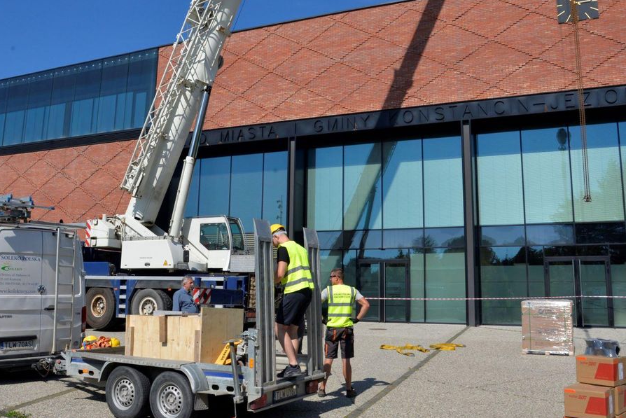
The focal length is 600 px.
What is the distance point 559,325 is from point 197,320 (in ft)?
28.0

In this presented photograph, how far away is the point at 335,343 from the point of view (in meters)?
7.93

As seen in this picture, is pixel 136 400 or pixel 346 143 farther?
pixel 346 143

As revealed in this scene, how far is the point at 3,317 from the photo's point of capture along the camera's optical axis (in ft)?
27.7

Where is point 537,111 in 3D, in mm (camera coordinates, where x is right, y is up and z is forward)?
(6929, 3021, 19030)

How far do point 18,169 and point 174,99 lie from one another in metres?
15.4

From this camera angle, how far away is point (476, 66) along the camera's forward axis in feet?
65.3

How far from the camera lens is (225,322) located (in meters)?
6.96

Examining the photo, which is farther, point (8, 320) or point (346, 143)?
point (346, 143)

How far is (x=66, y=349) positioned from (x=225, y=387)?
3833 mm

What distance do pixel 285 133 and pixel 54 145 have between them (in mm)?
12057

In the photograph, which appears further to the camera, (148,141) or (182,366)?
(148,141)

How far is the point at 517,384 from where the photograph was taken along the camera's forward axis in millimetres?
9279

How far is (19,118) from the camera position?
2874 cm

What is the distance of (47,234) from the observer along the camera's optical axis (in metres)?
9.31

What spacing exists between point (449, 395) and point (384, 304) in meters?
12.7

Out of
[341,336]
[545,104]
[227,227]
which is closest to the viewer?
[341,336]

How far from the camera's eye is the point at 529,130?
1986 cm

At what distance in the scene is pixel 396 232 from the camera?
21028mm

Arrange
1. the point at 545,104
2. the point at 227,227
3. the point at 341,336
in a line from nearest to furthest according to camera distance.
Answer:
the point at 341,336 < the point at 227,227 < the point at 545,104

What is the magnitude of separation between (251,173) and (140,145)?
6.53 metres

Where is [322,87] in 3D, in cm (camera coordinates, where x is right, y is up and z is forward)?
(34, 441, 2191)

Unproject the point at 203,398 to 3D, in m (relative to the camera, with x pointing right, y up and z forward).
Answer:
(-1.18, -2.02, 6.50)
